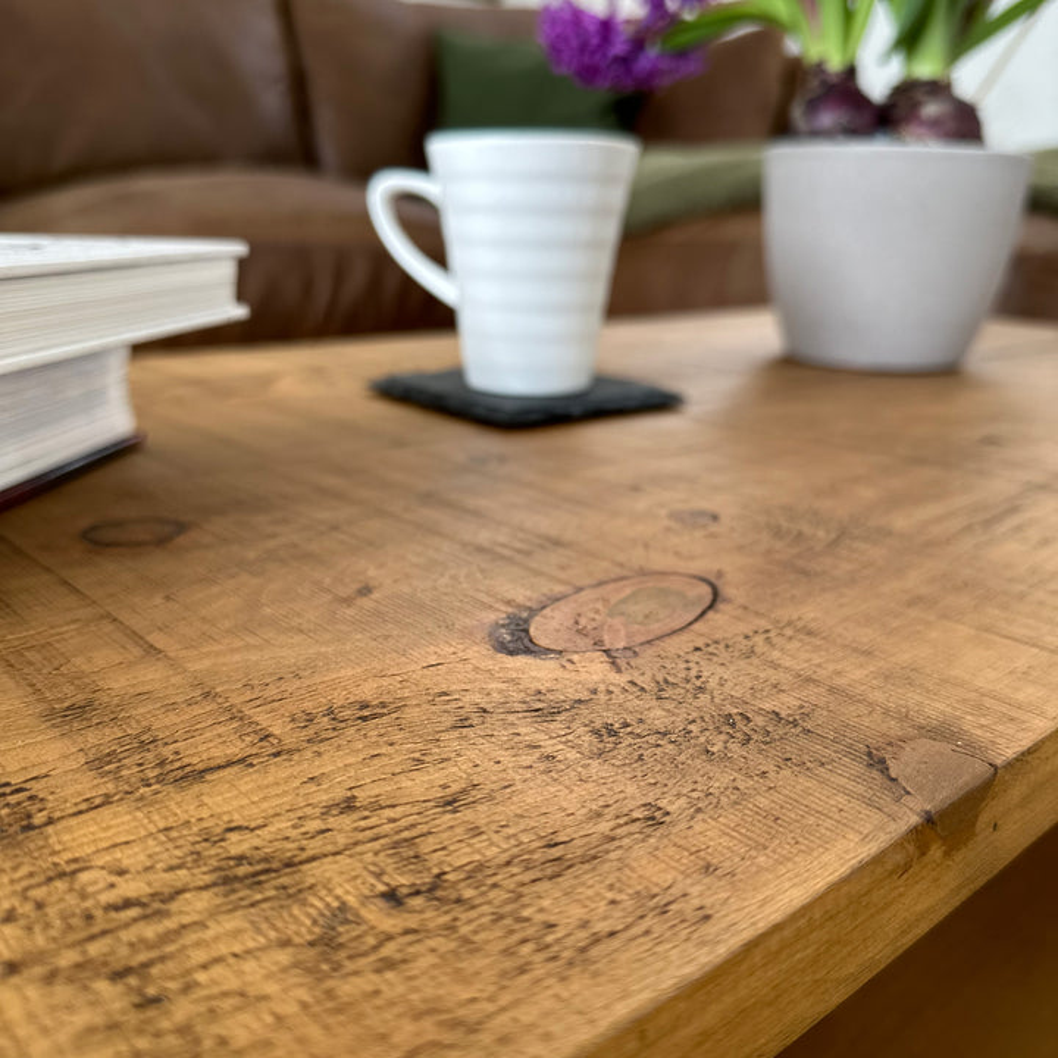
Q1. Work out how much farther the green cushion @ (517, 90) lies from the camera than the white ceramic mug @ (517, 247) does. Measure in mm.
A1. about 1266 mm

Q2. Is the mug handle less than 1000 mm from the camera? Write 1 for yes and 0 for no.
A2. 1

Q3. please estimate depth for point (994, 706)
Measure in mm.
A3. about 442 mm

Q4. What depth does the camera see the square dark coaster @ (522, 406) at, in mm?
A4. about 669 mm

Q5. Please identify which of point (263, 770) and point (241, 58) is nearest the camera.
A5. point (263, 770)

